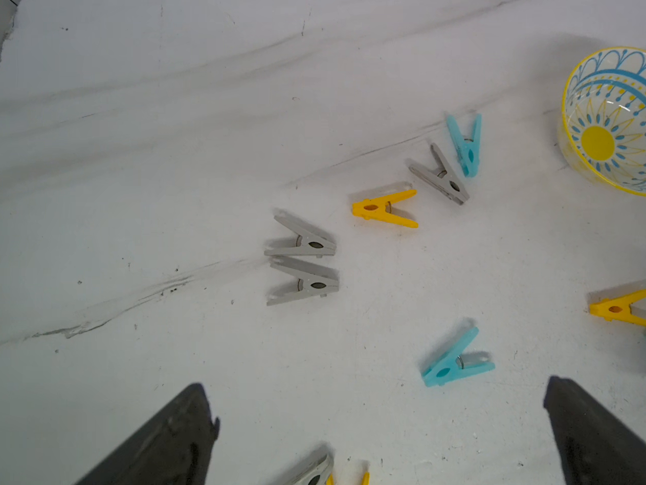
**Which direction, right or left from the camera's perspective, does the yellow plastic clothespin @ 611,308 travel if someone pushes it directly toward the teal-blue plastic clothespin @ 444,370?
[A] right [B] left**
B

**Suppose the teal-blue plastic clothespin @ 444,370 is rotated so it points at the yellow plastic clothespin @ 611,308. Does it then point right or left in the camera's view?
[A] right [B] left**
A

